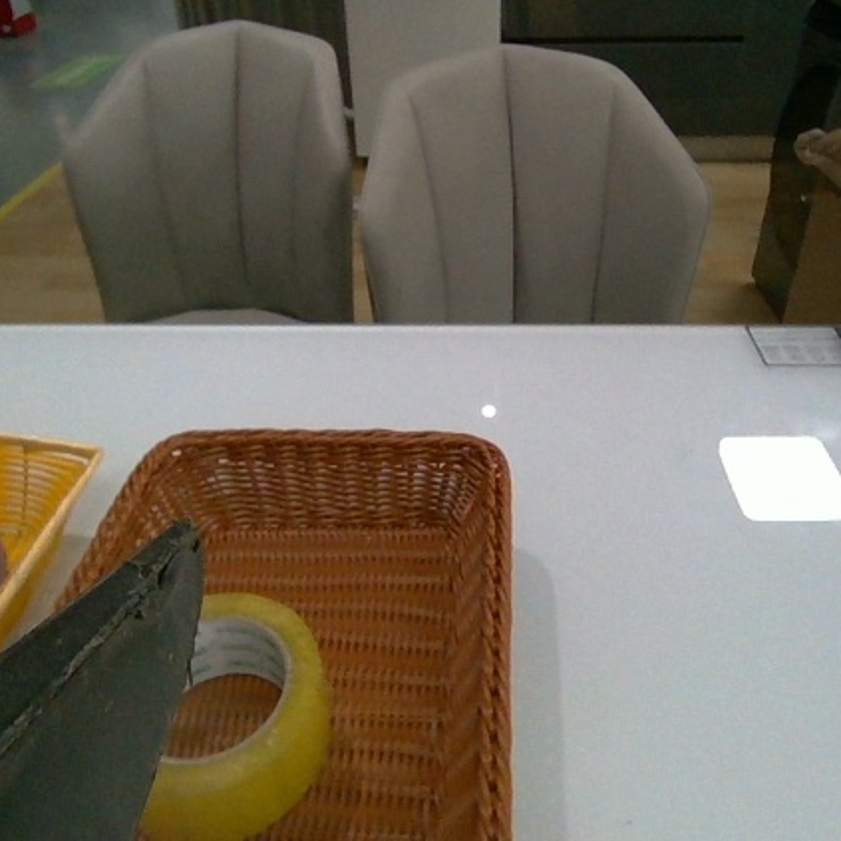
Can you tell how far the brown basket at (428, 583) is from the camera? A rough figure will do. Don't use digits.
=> Fifty-two centimetres.
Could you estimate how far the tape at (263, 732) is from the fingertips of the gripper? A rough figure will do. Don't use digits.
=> Thirty-three centimetres.
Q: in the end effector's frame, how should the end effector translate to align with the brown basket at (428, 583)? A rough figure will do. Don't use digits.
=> Left: three centimetres, then down: thirty-one centimetres.
